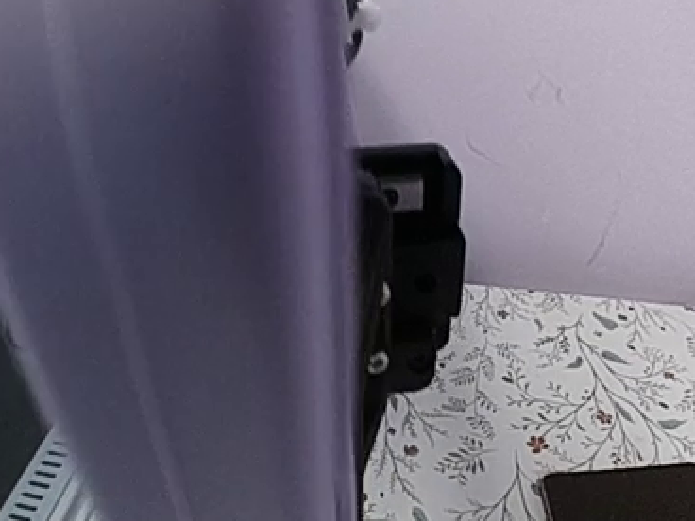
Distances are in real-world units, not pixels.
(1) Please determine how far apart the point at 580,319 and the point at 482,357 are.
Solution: 13 centimetres.
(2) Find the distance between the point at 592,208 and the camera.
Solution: 71 centimetres.
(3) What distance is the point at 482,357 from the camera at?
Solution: 59 centimetres.
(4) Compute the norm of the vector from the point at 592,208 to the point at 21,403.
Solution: 63 centimetres.
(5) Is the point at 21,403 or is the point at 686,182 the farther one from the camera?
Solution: The point at 686,182.
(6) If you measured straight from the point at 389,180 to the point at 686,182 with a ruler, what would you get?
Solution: 65 centimetres.
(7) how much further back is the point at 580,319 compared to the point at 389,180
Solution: 48 centimetres.
